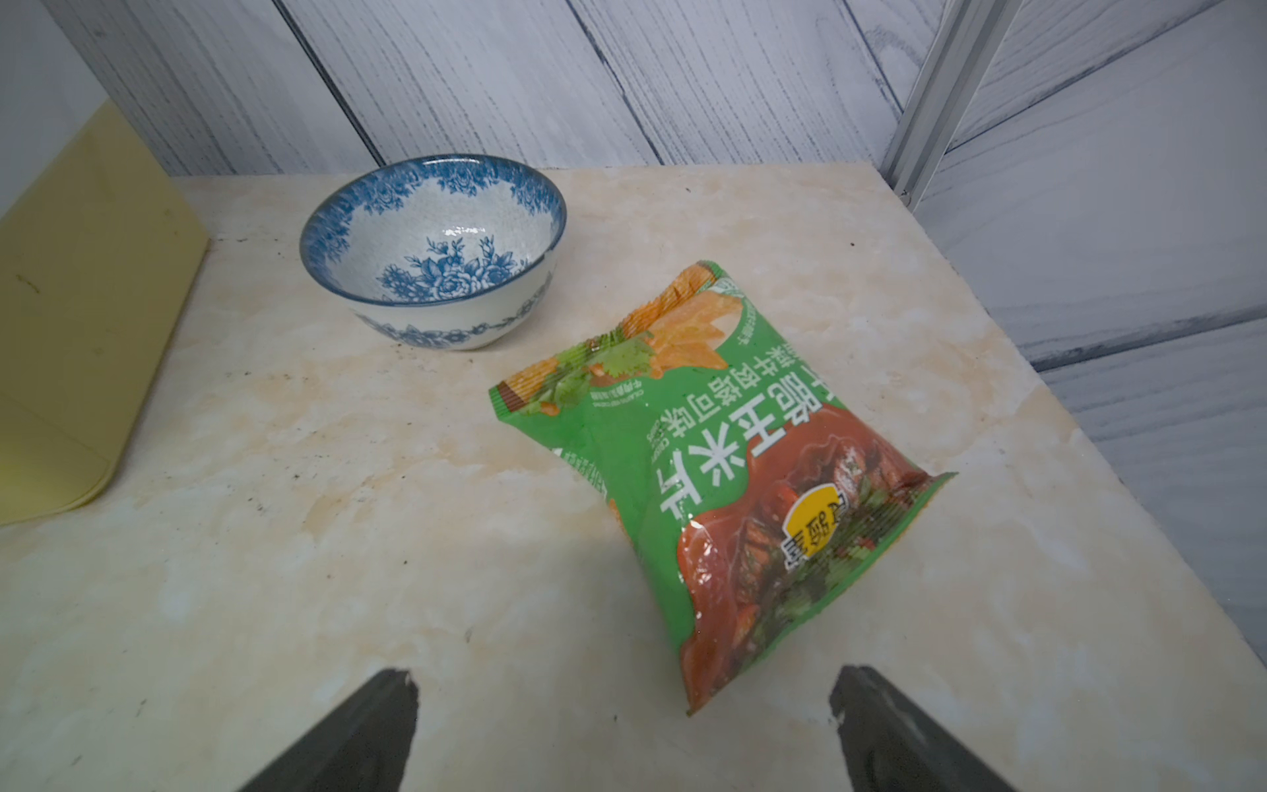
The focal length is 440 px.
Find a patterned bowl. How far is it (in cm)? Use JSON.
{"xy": [433, 240], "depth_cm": 24.9}
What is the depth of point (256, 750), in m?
0.137
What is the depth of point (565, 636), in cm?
15.7
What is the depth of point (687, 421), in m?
0.141
